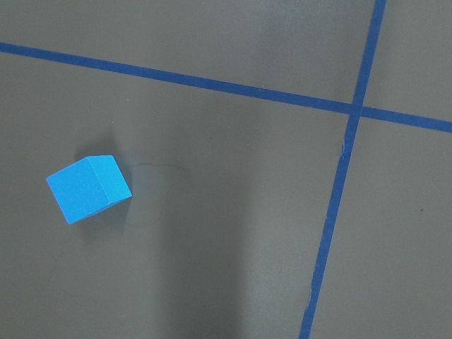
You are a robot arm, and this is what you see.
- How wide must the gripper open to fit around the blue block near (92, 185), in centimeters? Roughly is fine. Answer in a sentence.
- The estimated width of the blue block near (92, 185) is 7 cm.
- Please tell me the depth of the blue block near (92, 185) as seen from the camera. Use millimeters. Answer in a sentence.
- The blue block near (92, 185) appears at a camera distance of 303 mm.
